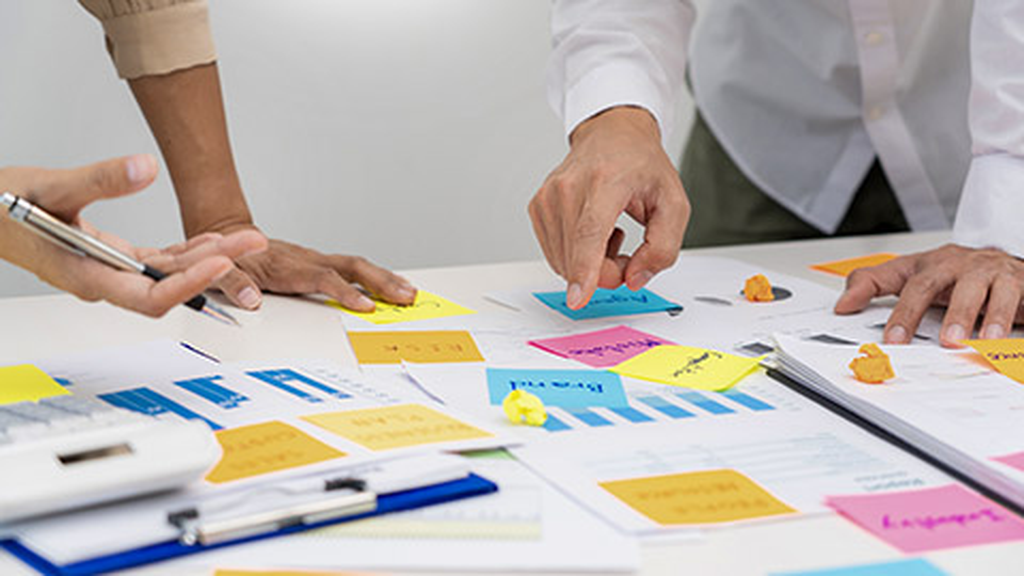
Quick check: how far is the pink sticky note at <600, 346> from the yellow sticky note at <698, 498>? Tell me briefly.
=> Roughly 23.4 centimeters in a straight line.
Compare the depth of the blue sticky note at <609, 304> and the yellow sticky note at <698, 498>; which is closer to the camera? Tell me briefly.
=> The yellow sticky note is in front.
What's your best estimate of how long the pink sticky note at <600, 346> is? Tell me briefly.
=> About 8.5 centimeters.
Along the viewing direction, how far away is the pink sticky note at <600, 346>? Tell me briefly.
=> Close to 99.8 centimeters.
